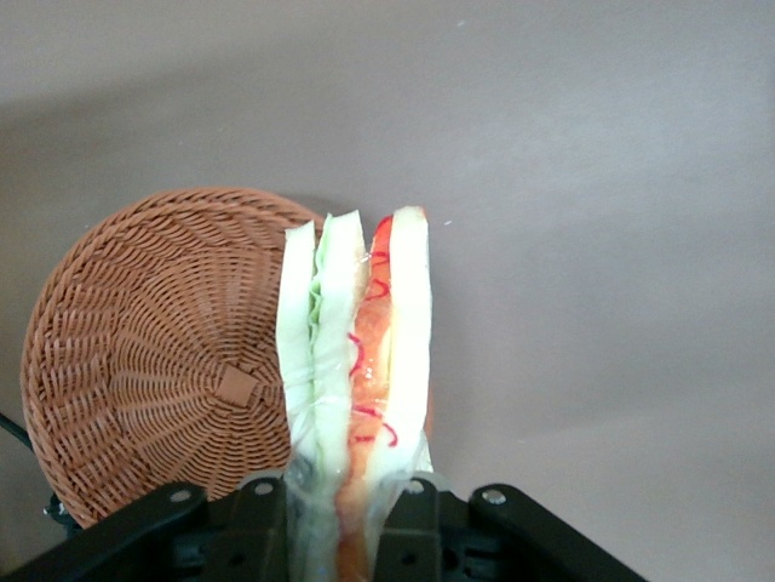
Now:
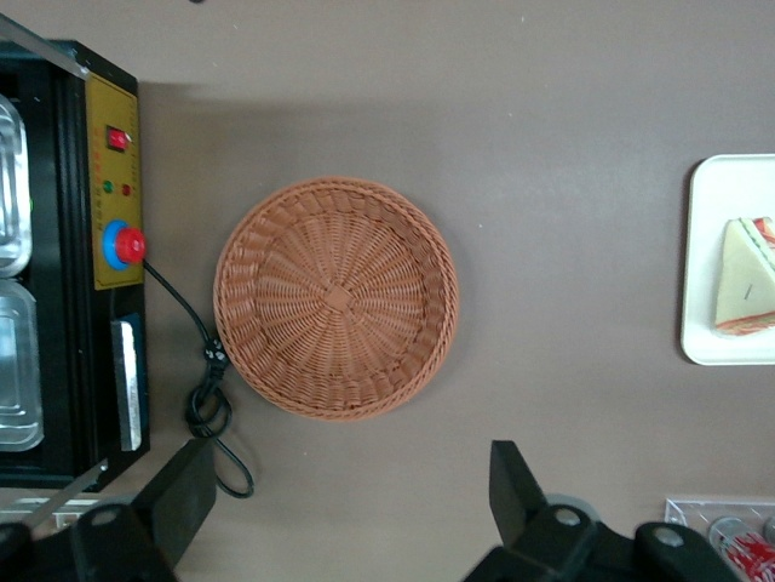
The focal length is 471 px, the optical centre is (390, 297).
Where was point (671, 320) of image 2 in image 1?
out of view
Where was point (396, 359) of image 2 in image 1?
hidden
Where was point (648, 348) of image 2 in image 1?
out of view
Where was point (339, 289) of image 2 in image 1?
[234, 372]
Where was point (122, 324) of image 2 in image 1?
out of view
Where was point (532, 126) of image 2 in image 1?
[502, 35]
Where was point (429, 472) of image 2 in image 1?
out of view
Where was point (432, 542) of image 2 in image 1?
out of view
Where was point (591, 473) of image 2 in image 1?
out of view
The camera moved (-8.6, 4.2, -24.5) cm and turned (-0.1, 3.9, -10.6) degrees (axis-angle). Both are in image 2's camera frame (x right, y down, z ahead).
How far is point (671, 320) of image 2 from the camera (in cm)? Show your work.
Match in image 1: out of view, so can't triangulate
Estimated depth ≈ 60.8 cm
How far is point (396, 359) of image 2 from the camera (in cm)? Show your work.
Match in image 1: hidden, so can't triangulate
Estimated depth ≈ 60.2 cm
